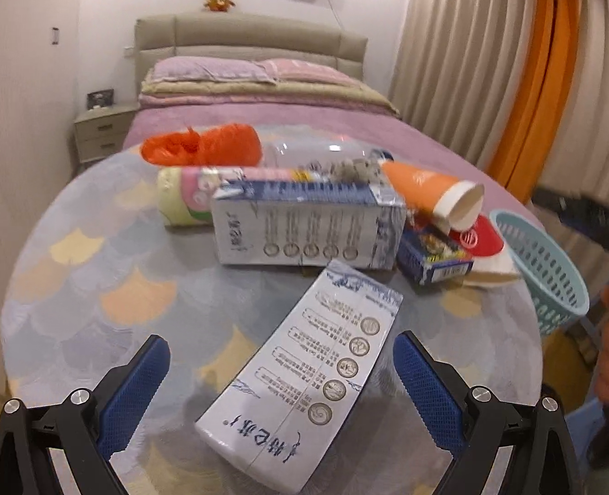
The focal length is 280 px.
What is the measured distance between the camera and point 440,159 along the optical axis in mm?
1224

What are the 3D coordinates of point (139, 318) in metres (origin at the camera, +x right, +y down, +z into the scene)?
(-0.107, 0.046, 0.157)

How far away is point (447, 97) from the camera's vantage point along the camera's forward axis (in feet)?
6.192

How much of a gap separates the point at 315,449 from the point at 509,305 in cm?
25.2

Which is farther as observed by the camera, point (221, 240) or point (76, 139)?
point (76, 139)

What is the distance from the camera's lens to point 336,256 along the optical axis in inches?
7.98

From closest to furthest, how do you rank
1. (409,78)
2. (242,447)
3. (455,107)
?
(242,447), (455,107), (409,78)

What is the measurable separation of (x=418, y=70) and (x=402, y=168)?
100.32 inches

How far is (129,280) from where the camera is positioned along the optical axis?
0.579 feet

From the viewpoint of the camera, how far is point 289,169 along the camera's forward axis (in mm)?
240

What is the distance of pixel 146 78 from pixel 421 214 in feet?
5.786

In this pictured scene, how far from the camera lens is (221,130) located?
0.849 ft

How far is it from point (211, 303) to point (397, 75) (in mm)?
2957

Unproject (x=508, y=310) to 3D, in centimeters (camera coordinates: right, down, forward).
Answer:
(21.0, 6.1, 22.7)

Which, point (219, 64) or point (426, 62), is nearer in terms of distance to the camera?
point (219, 64)

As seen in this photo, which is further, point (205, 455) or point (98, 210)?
point (98, 210)

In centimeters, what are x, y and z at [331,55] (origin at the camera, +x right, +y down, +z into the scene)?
(25.7, -161.8, 196.6)

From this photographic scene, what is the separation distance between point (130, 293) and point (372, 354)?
0.162 metres

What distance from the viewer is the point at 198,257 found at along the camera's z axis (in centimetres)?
20.6

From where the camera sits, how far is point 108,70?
144.2cm

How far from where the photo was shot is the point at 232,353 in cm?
15.7

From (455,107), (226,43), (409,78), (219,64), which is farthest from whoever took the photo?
(409,78)

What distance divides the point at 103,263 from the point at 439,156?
145.8 cm
